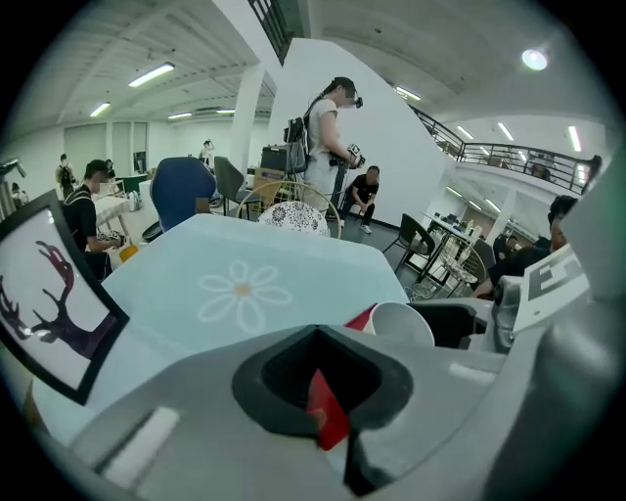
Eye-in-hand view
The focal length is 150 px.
depth of the cup
[centimetres]
~14.8 cm
Who's farther from the camera here, point (435, 205) or point (237, 279)?
Point (435, 205)
Assess if point (247, 267) is at a larger distance from the camera than point (421, 316).
Yes
